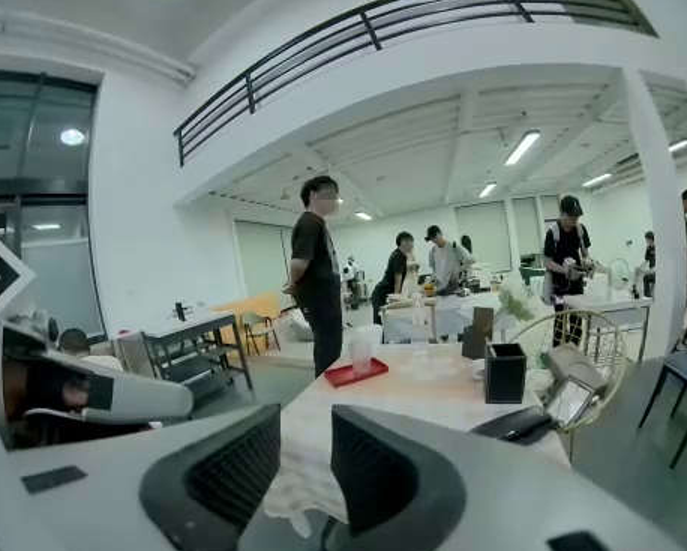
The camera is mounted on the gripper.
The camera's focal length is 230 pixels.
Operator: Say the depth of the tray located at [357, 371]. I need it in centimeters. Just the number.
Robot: 71.6
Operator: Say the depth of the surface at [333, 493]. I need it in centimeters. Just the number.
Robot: 33.1
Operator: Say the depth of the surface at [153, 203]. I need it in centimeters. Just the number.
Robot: 232.7
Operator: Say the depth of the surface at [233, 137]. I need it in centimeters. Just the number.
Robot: 211.4
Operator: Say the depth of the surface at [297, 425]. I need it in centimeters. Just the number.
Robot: 46.5
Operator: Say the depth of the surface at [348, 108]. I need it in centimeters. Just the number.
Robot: 173.8
